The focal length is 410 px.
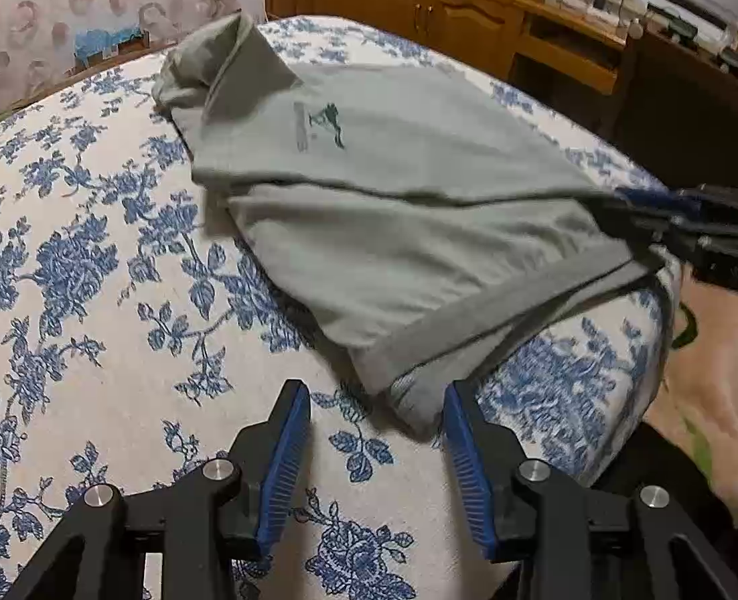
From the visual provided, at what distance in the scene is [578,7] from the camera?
108.7 cm

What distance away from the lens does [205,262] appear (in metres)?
0.17

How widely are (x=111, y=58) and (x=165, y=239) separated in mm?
1754

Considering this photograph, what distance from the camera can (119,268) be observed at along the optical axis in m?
0.16

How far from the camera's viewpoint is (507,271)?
163 mm

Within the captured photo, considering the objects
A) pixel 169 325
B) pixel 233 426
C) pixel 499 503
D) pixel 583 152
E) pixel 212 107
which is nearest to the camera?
pixel 499 503

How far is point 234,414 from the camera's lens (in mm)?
128

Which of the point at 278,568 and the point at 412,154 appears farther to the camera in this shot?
the point at 412,154

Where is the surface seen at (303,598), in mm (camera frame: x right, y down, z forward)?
(-19, 85, 95)

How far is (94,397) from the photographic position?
12.3 cm

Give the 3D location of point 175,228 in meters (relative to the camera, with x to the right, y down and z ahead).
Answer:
(-0.091, -0.034, 0.179)

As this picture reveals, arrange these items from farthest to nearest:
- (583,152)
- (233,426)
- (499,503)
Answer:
(583,152), (233,426), (499,503)

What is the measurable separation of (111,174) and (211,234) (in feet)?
0.31

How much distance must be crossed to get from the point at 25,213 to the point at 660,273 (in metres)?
0.37

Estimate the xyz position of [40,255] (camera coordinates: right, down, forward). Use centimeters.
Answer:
(-16.6, -2.1, 16.0)

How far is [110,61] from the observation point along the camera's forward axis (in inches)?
40.47

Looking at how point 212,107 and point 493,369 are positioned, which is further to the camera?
point 212,107

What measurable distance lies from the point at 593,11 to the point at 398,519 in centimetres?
163.0

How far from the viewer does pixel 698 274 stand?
0.15m

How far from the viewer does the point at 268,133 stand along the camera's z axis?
19.5 centimetres

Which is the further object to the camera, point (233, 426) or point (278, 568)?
point (233, 426)

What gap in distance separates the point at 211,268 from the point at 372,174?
0.09 metres

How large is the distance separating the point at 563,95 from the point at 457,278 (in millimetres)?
1440
